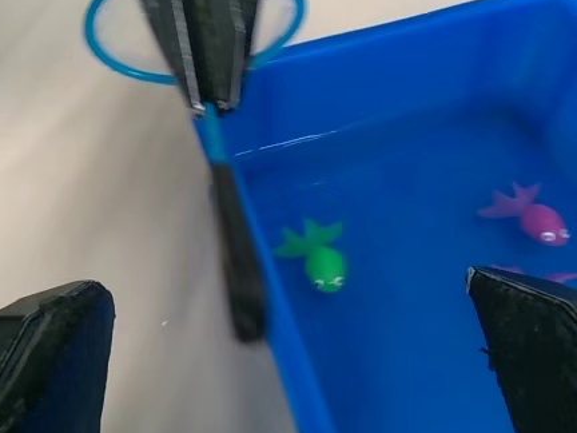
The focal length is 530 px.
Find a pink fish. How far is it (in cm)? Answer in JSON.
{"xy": [542, 222], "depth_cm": 23.8}
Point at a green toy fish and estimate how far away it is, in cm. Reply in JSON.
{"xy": [323, 261], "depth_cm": 23.2}
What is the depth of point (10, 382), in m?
0.060
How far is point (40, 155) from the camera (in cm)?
32.3
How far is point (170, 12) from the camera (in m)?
0.127
